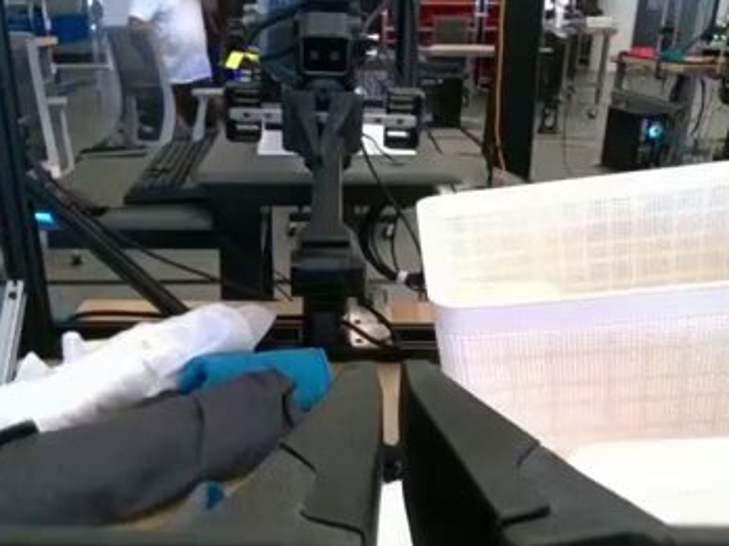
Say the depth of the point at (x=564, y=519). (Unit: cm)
From the viewpoint of this photo, the point at (x=564, y=519) is 6.2 cm away.
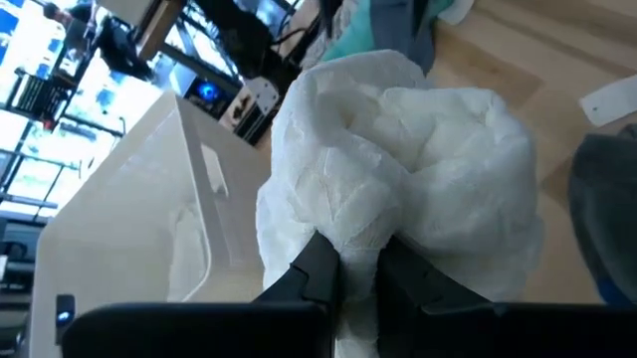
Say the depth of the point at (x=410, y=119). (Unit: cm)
From the viewpoint of this photo, the point at (x=410, y=119) is 11.3 cm away.
